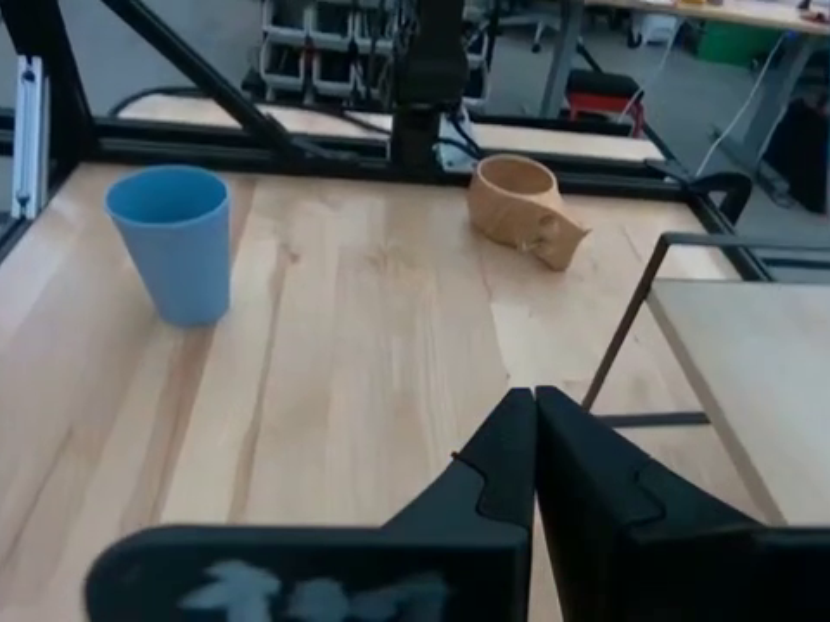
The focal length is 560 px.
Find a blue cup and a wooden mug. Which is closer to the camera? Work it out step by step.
Blue cup: at (168, 206), depth ≈ 43.2 cm
Wooden mug: at (514, 199), depth ≈ 55.7 cm
Depths: 43.2 < 55.7
Closer to the camera: blue cup
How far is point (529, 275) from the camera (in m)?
0.568
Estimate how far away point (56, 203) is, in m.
0.541
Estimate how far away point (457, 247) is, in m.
0.584
